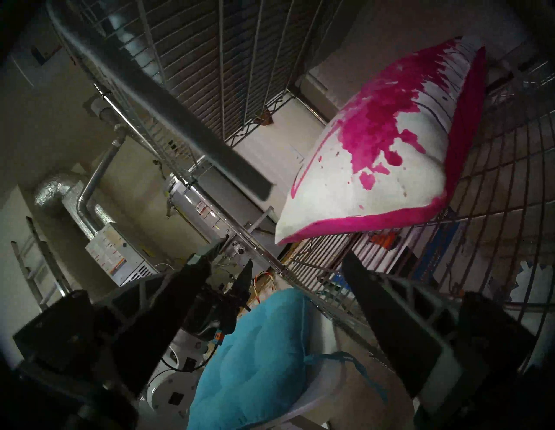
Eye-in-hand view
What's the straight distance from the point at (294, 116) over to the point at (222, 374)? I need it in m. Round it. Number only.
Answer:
0.97
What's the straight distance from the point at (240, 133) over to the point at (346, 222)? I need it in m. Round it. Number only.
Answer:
0.48
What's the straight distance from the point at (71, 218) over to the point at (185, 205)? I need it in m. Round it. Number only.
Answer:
1.64
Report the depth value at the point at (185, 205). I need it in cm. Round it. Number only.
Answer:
220
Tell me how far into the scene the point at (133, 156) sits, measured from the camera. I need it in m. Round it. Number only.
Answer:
2.60
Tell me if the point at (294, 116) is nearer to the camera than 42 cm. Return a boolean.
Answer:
false
